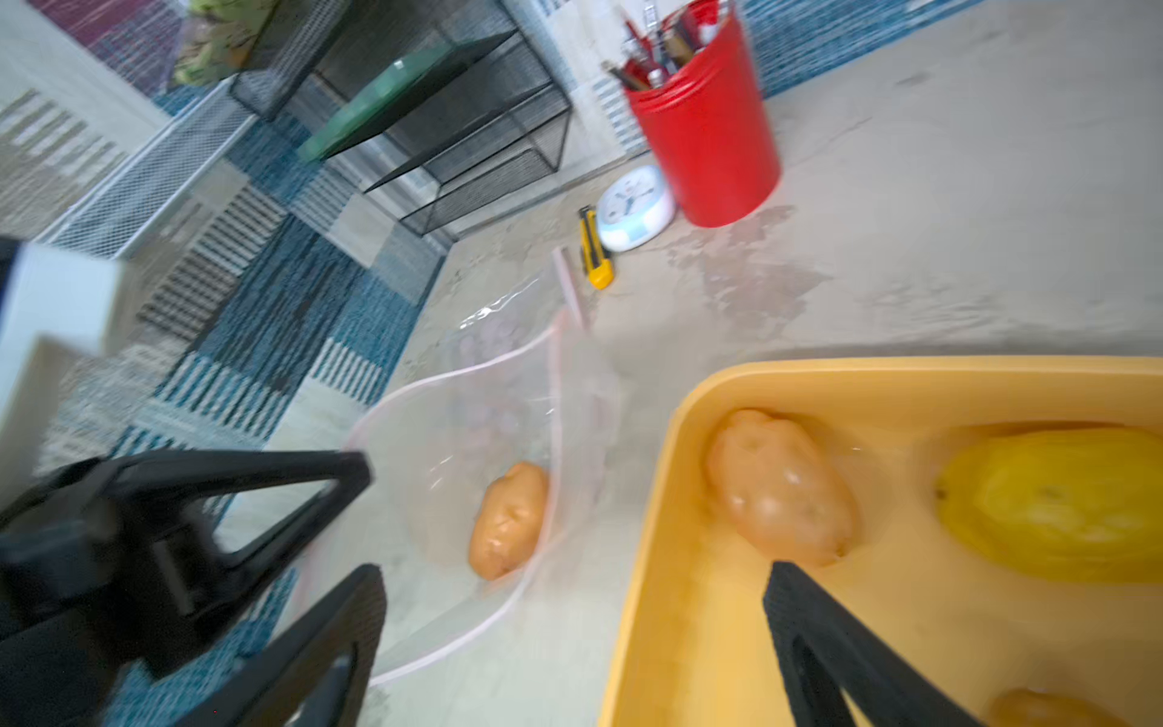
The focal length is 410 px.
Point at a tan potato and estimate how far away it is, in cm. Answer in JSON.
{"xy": [510, 518], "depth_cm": 32.8}
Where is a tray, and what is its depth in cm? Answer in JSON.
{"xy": [991, 629], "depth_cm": 19.6}
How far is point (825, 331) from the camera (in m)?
0.32
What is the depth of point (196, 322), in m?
0.57
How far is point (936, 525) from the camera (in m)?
0.23
